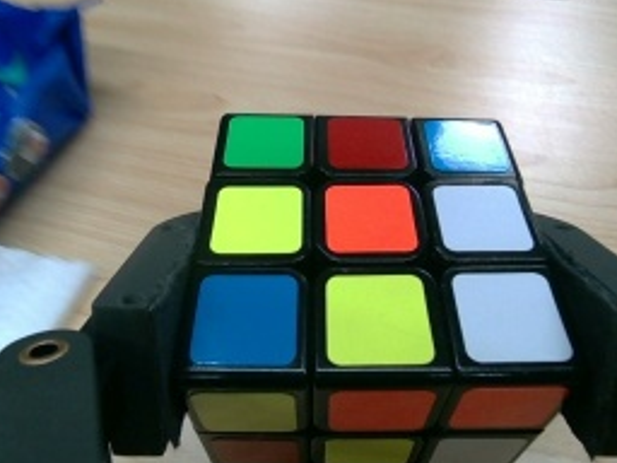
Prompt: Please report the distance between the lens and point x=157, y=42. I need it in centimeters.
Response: Approx. 26.5 cm.

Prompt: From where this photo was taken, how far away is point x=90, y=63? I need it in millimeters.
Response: Approx. 254 mm.

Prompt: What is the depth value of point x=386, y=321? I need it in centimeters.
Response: Approx. 6.7 cm.

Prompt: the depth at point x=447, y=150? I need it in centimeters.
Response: Approx. 8.7 cm.

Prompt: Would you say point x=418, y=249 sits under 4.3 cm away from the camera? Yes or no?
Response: No.

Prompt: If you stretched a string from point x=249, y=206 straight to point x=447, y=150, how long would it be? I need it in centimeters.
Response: Approx. 3.4 cm.

